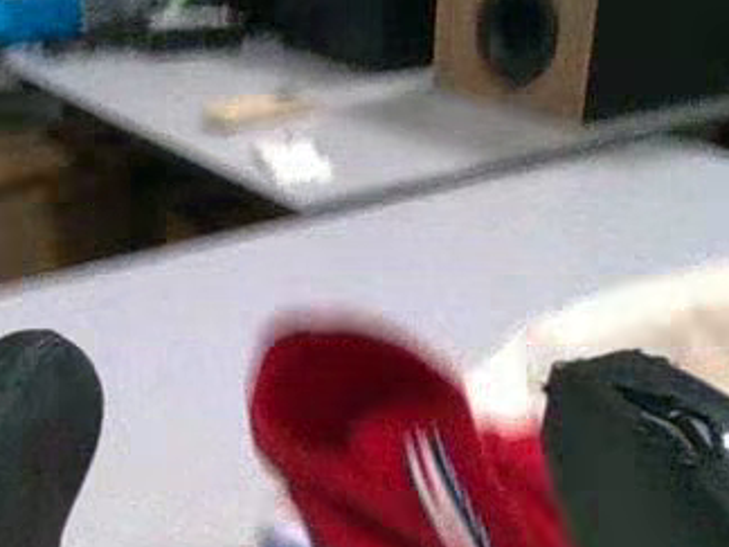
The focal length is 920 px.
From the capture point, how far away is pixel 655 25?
914 millimetres

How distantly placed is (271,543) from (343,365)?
0.045 m

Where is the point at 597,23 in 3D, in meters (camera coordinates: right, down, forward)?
(0.207, -0.225, 0.878)

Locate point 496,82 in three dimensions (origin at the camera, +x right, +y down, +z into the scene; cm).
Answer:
(13.3, -19.6, 98.6)

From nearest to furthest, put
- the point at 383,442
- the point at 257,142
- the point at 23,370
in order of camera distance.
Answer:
the point at 23,370, the point at 383,442, the point at 257,142

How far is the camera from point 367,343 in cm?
22.1

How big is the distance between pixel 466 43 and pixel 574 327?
653 millimetres

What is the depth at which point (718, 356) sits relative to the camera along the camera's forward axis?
0.410m

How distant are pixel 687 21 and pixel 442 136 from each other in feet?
0.854

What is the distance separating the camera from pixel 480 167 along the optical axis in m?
0.815

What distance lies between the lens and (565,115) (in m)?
0.925

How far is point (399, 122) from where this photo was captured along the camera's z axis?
0.931m

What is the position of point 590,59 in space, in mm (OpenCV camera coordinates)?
(204, -195, 890)

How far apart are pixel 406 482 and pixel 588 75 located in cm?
75.8

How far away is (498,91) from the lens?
0.985 meters

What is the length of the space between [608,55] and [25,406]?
880 mm

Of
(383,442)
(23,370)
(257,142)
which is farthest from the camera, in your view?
(257,142)

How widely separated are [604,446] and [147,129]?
86.0cm

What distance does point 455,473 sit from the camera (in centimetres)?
19.6

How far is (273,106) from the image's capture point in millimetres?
937

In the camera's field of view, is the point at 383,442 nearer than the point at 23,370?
No
